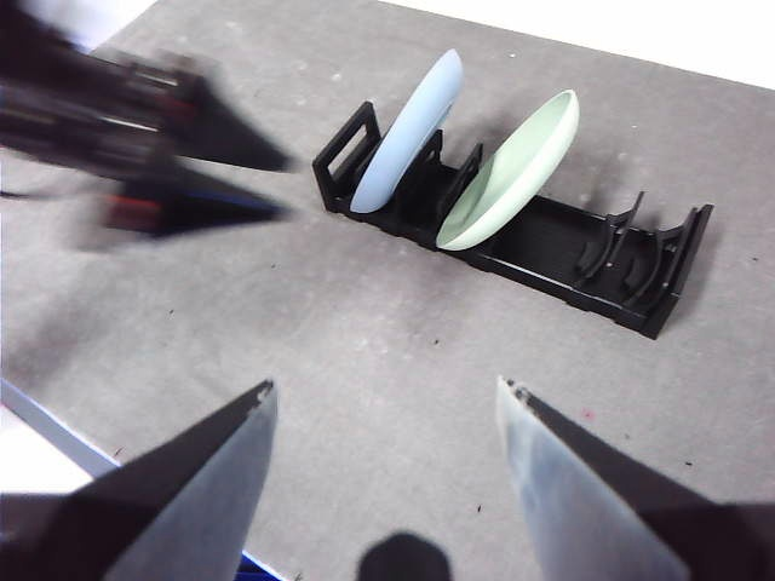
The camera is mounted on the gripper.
- From the wrist camera, does the plate at (475, 220) show up left or right of the gripper?
- right
- How much does the wrist need to advance for the fingertips to be even with the plate at (475, 220)? [millimetres]
- 391 millimetres
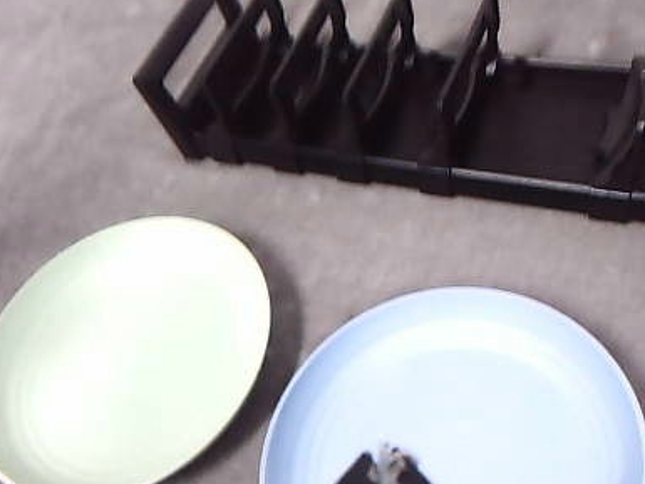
- From the wrist camera, does the plate at (118, 364) show up left or right of the gripper?
- left
- How much does the wrist need to advance for the fingertips to be even with the plate at (118, 364)? [millimetres]
- 339 millimetres
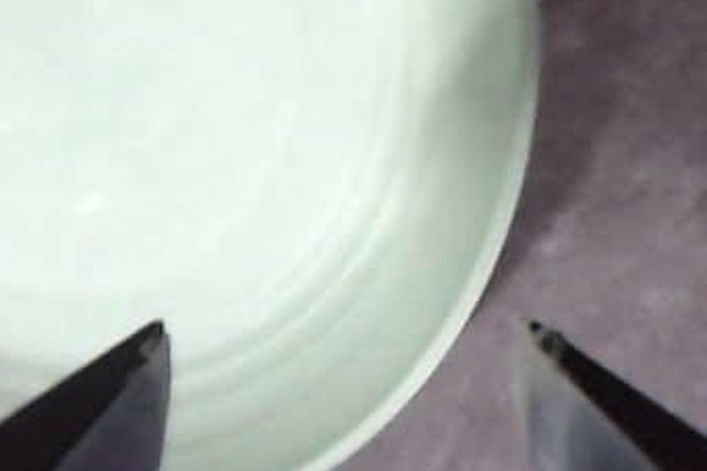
- From the wrist camera, does the plate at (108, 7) show up left or right of the gripper?
- left
- How much does the wrist need to advance for the fingertips to be even with the plate? [millimetres]
- 73 millimetres
